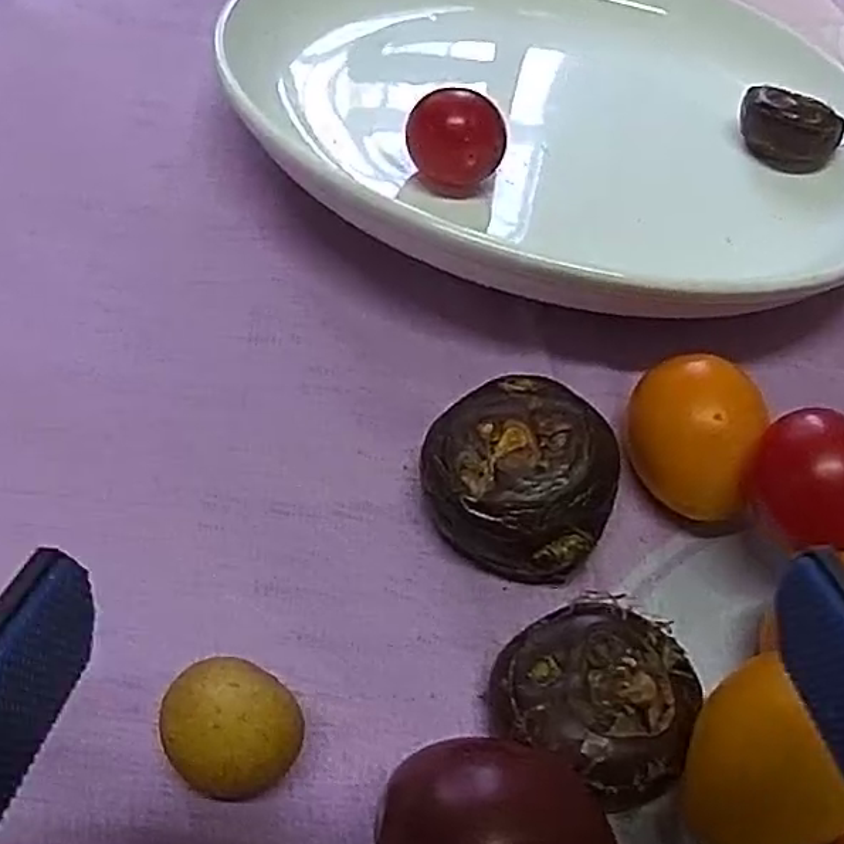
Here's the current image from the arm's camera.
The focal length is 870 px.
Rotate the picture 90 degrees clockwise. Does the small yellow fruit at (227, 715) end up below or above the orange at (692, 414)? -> above
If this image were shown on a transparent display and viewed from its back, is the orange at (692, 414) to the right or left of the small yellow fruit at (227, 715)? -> left
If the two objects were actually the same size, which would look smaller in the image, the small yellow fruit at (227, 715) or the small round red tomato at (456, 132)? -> the small round red tomato
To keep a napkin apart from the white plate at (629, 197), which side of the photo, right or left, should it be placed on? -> left
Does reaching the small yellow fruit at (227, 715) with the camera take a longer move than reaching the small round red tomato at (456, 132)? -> no
